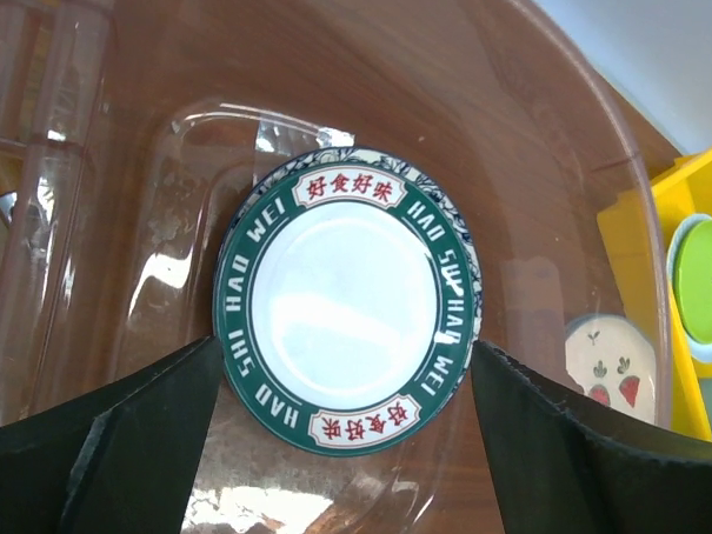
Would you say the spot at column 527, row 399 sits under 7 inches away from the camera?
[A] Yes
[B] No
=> A
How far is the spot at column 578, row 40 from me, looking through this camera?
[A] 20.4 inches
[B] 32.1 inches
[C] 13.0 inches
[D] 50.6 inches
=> A
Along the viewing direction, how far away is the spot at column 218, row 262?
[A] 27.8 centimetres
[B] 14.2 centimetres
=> A
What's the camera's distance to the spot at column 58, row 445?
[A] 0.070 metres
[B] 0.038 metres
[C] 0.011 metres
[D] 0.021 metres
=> A
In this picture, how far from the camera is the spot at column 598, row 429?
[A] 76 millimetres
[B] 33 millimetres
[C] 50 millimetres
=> A
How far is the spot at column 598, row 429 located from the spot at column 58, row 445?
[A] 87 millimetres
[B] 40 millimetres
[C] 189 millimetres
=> A
